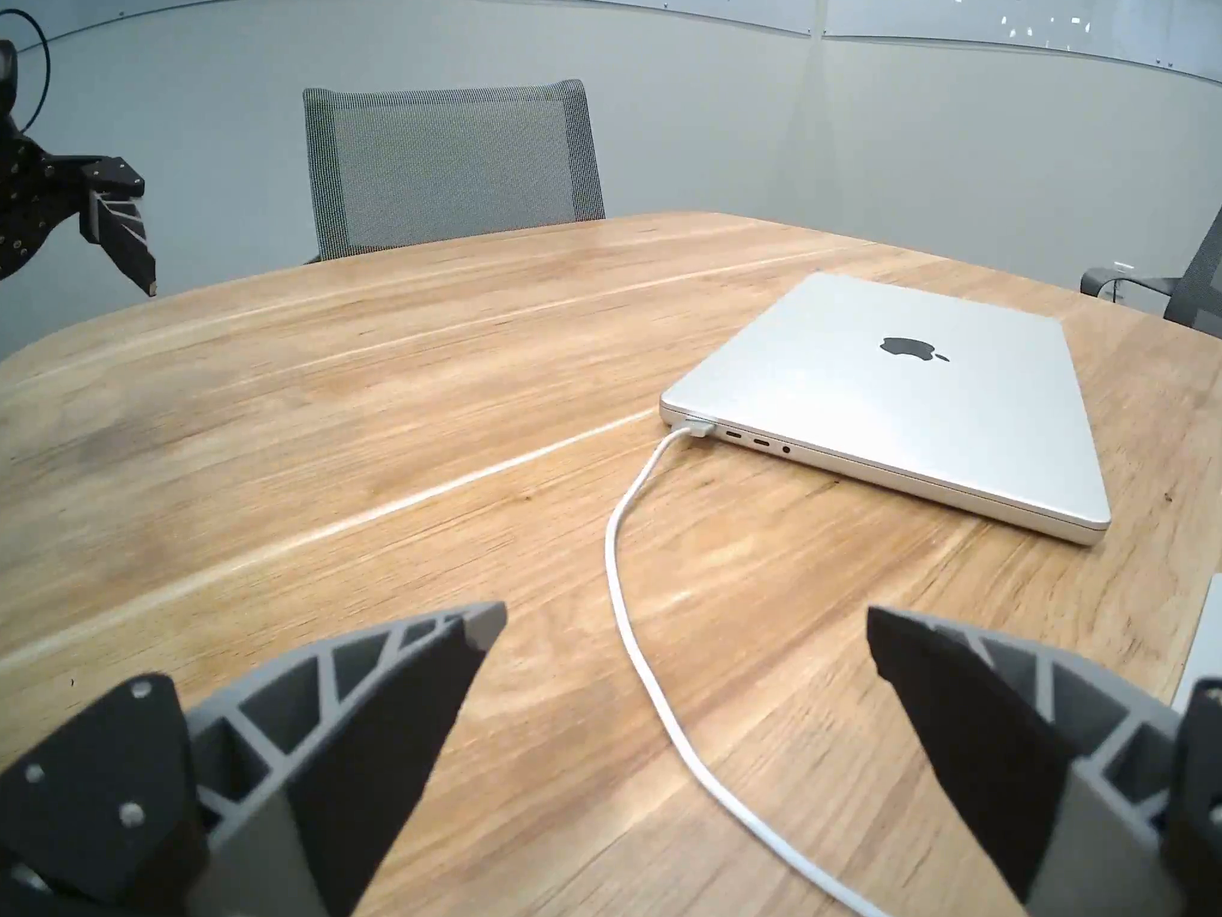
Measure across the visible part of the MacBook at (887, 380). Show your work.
Physical size ≈ 21.8 cm
Edges: (734, 336), (1093, 439)
Size in pixels = √((1093 − 734)² + (439 − 336)²) = 373 px
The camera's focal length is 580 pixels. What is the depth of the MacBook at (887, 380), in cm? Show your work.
Distance = focal length × physical size ÷ size in pixels = 580 × 21.8 ÷ 373 = 33.9 cm
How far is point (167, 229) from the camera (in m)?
1.280
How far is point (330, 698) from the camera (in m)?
0.070
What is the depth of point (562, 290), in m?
0.517
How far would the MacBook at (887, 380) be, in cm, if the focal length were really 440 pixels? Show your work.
Distance = focal length × physical size ÷ size in pixels = 440 × 21.8 ÷ 373 = 25.7 cm
